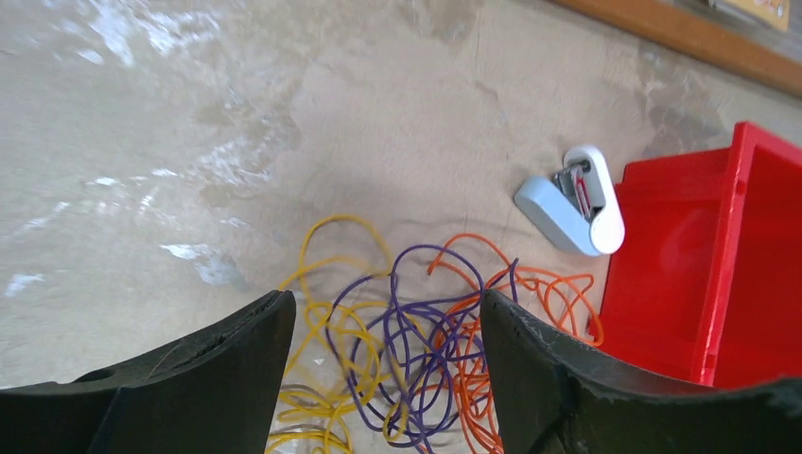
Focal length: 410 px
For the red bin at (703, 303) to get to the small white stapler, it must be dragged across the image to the left.
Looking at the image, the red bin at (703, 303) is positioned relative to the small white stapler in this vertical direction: down.
